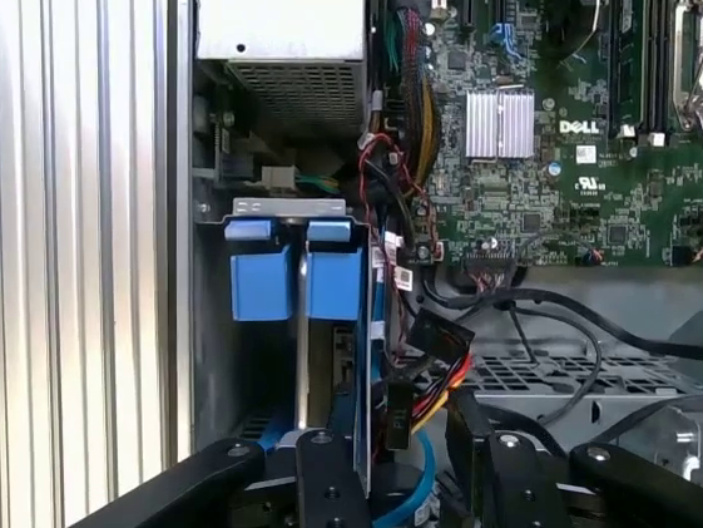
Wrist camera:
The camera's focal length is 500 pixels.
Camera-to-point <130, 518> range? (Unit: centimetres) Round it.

8

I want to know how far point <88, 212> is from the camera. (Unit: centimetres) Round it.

35

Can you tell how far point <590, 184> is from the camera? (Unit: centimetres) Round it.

33

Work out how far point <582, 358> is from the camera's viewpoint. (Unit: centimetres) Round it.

34

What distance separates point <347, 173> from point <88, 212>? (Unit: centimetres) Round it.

19

